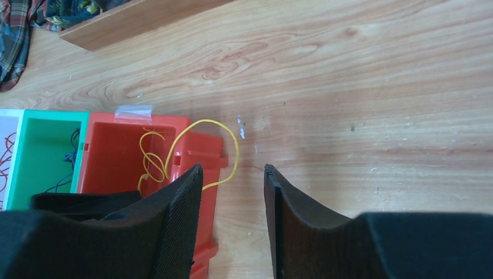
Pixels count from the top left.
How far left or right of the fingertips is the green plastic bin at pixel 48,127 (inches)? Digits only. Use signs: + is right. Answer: -9.3
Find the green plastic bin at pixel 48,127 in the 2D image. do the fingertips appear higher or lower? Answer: lower
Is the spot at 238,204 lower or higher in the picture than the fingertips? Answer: lower
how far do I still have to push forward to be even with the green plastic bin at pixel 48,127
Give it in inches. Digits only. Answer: 4.9
